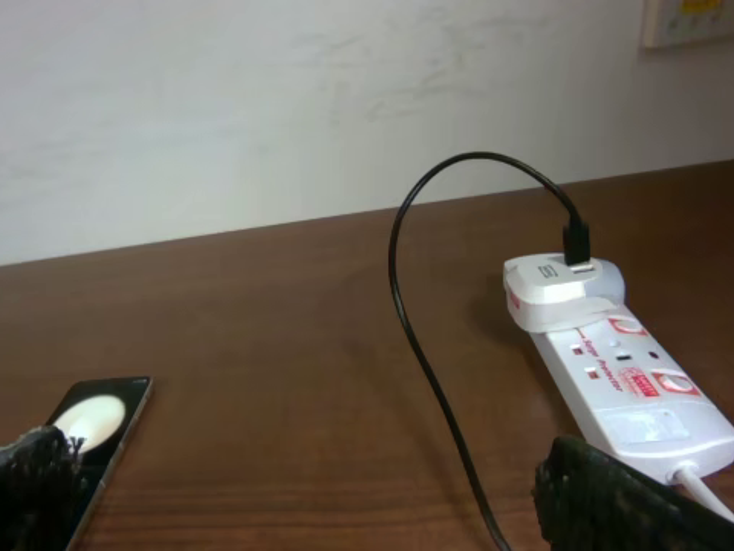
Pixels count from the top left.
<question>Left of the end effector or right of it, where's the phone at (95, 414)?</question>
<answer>left</answer>
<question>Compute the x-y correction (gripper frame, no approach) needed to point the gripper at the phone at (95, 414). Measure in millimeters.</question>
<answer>left: 162; down: 177</answer>
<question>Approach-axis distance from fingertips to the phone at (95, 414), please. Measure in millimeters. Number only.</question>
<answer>219</answer>
